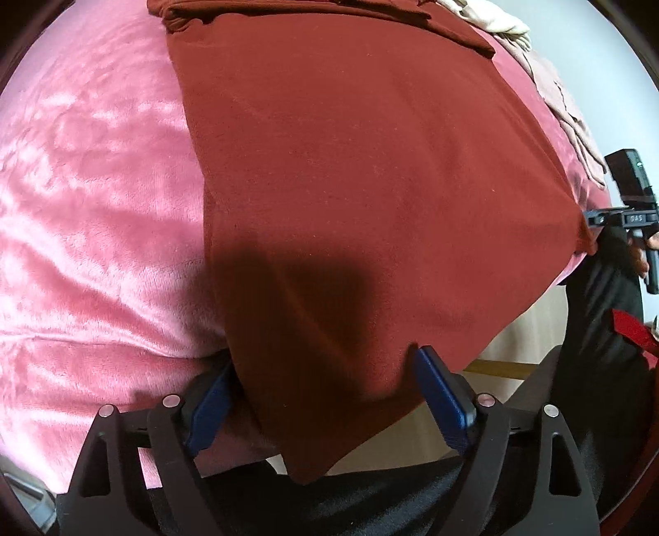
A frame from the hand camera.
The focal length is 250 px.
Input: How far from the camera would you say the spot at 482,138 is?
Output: Around 15.0 centimetres
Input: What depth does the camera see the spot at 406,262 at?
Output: Around 10.9 centimetres
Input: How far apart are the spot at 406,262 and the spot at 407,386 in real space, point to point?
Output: Around 5.9 centimetres
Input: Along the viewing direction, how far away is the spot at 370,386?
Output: Around 10.2 centimetres
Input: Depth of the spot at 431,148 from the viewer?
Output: Around 12.6 centimetres
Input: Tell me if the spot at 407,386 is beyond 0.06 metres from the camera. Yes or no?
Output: Yes
